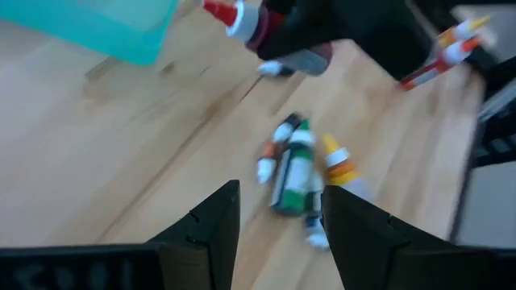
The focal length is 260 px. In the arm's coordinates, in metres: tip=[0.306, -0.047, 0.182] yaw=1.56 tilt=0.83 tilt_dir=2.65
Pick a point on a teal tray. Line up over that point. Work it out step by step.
Teal tray: at (117, 26)
Spot straight below the gripper: (190, 224)
Offset right in the image ~ -0.091 m
Offset up in the image ~ 0.156 m
Image right, in the arm's axes = (cos(yaw), sin(yaw)) = (cos(1.56), sin(1.56)) = (0.011, 1.000)
Image up, in the arm's axes = (-sin(yaw), cos(yaw)) = (-1.000, 0.011)
Move = offset right * image right + offset up * image up = -0.091 * (0.011, 1.000) + 0.156 * (-1.000, 0.011) = (-0.157, -0.089) m
Target = tip + move = (0.306, -0.047) + (-0.157, -0.089) = (0.149, -0.136) m
Distance to move = sqrt((-0.157)**2 + (-0.089)**2) = 0.180 m
Lined up before the move (within 0.02 m)? 0.180 >= 0.02, so no
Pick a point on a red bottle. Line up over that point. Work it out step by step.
Red bottle: at (250, 20)
Spot straight below the gripper: (190, 224)
Offset right in the image ~ 0.000 m
Offset up in the image ~ 0.132 m
Image right, in the arm's axes = (cos(yaw), sin(yaw)) = (cos(1.56), sin(1.56)) = (0.011, 1.000)
Image up, in the arm's axes = (-sin(yaw), cos(yaw)) = (-1.000, 0.011)
Move = offset right * image right + offset up * image up = 0.000 * (0.011, 1.000) + 0.132 * (-1.000, 0.011) = (-0.132, 0.001) m
Target = tip + move = (0.306, -0.047) + (-0.132, 0.001) = (0.174, -0.046) m
Distance to move = sqrt((-0.132)**2 + 0.001**2) = 0.132 m
Lined up before the move (within 0.02 m)? 0.132 >= 0.02, so no
